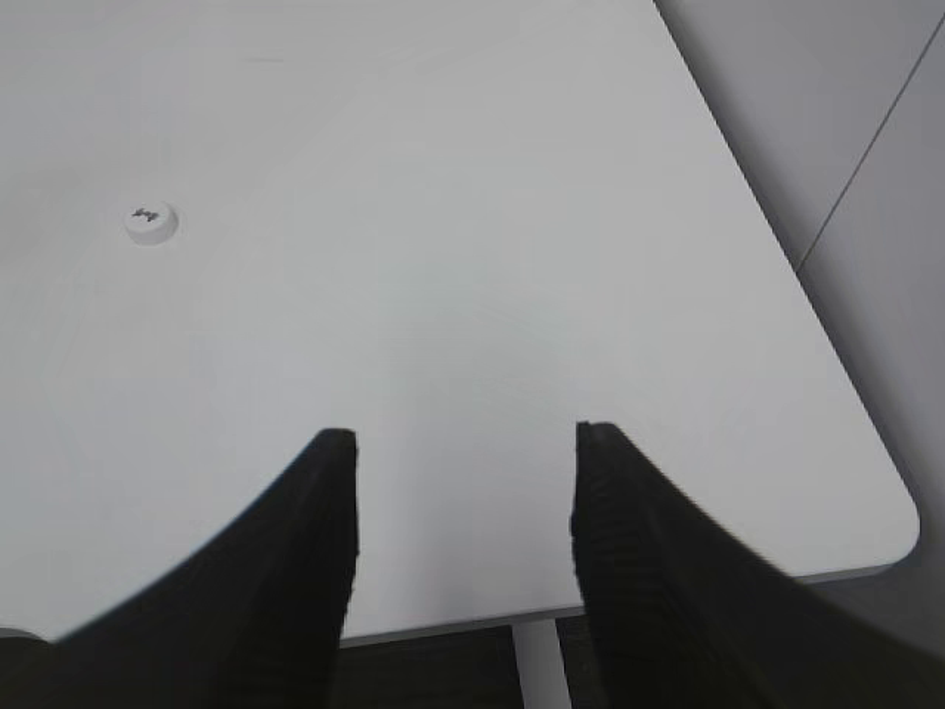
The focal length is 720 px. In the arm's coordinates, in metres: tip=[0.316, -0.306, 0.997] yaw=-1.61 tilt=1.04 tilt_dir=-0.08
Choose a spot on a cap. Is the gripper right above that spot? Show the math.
Cap: at (152, 223)
Going straight down, the gripper lands at: (431, 697)
Error right in the picture ≈ -0.171 m
Error up in the picture ≈ 0.263 m
Picture right, in the arm's axes = (cos(yaw), sin(yaw)) = (cos(-1.61), sin(-1.61)) = (-0.039, -0.999)
Picture up, in the arm's axes = (-sin(yaw), cos(yaw)) = (0.999, -0.039)
Move = error right * picture right + error up * picture up = -0.171 * (-0.039, -0.999) + 0.263 * (0.999, -0.039) = (0.269, 0.161) m
Goal = tip + move = (0.316, -0.306) + (0.269, 0.161) = (0.585, -0.145) m
Length of the move = sqrt(0.269^2 + 0.161^2) = 0.313 m
Lined up (within 0.02 m)? 0.313 >= 0.02, so no
